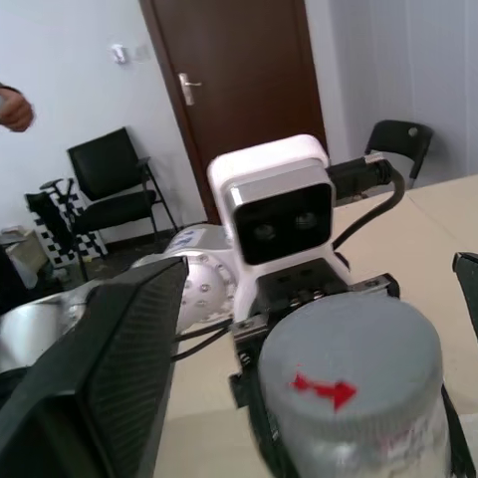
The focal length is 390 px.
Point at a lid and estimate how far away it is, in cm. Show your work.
Position in the image: (352, 369)
Opposite edges: (260, 376), (440, 355)
Span in pixels = sqrt((440 - 260)**2 + (376 - 355)**2) = 181 px
Real span ~ 4.5 cm
Depth = focal length * real span / span in pixels = 390 * 4.5 / 181 = 9.7 cm
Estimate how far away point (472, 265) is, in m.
0.094
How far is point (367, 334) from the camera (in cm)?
10.3
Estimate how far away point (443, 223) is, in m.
0.587
